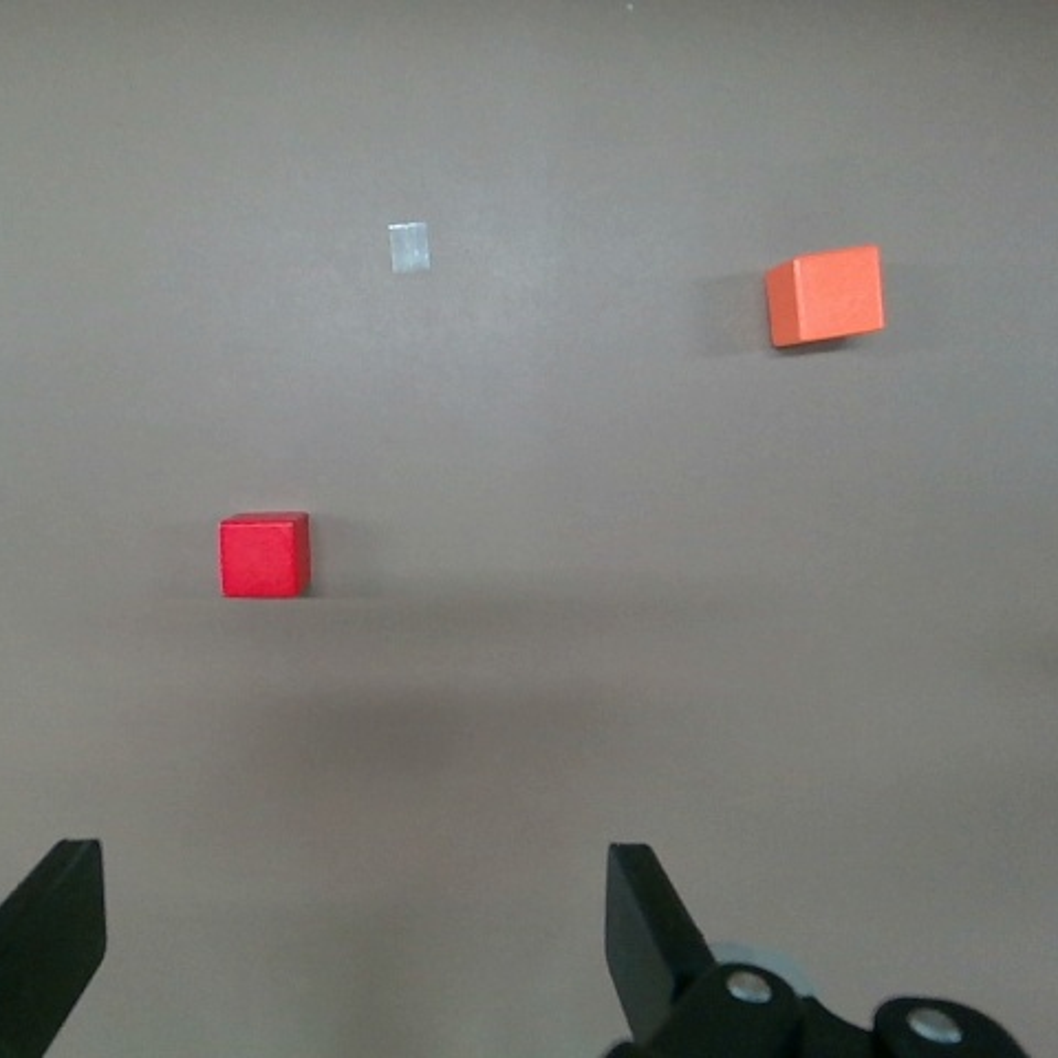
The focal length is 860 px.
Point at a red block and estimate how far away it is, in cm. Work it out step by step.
Position in the image: (265, 558)
Opposite edges: (264, 512), (264, 598)
Apparent size = 598 - 512 = 86 px
Real size ~ 5.4 cm
Depth = focal length * real size / apparent size = 860 * 5.4 / 86 = 54.0 cm
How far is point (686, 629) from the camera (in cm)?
57.7
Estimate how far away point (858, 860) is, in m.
0.596
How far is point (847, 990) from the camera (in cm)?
61.1
